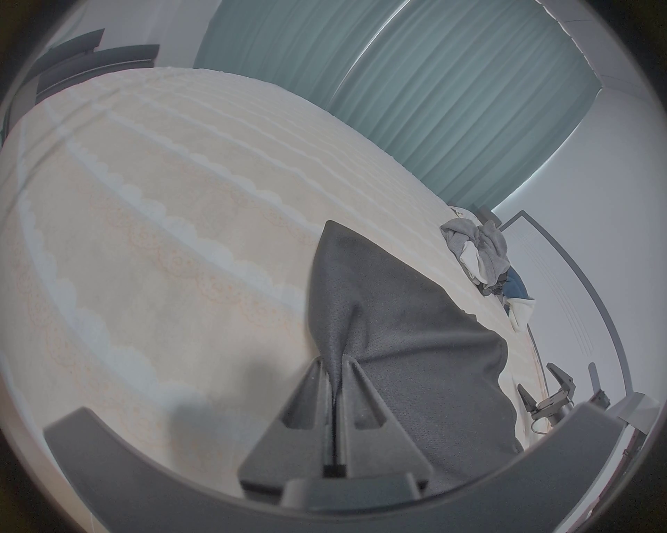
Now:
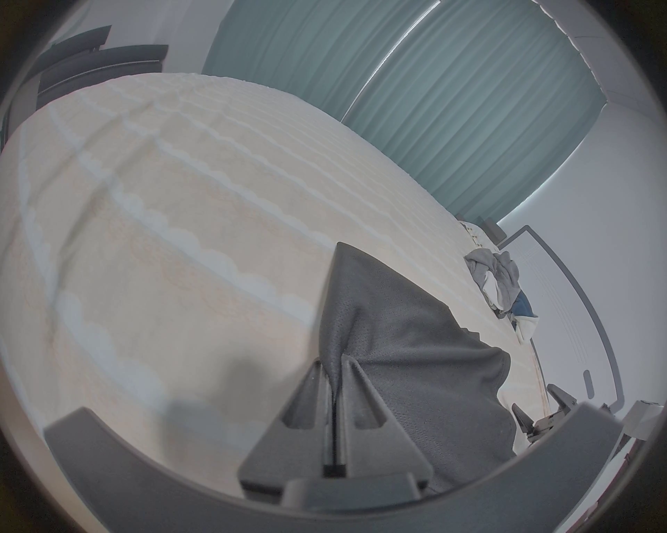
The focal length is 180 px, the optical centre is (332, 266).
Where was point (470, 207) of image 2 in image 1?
[462, 194]
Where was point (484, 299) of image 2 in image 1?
[463, 270]
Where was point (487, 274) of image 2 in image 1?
[466, 244]
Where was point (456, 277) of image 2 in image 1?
[415, 235]
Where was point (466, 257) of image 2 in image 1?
[442, 227]
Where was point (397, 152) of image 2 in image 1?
[384, 139]
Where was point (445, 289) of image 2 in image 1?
[383, 234]
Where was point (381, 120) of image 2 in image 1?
[366, 106]
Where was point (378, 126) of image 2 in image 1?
[363, 113]
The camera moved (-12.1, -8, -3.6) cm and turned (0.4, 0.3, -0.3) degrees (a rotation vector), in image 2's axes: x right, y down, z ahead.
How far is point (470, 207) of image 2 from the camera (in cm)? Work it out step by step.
Match in image 1: (462, 194)
Lens distortion: too large to triangulate
Depth by eye ≈ 140.1 cm
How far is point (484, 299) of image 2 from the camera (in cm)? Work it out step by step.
Match in image 1: (463, 270)
Lens distortion: too large to triangulate
Depth by eye ≈ 41.7 cm
